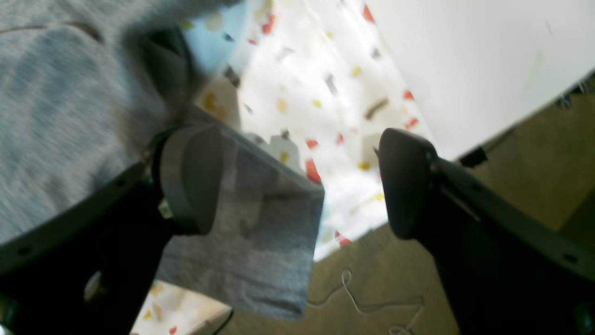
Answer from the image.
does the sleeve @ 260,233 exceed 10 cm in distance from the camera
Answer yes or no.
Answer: Yes
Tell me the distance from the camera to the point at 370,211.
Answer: 19.3 cm
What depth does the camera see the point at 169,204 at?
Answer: 7.2 cm
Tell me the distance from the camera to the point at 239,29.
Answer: 16.8 cm
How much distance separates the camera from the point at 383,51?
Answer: 16.7 cm
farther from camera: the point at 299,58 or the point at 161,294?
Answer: The point at 161,294
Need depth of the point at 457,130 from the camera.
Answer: 18.4 cm
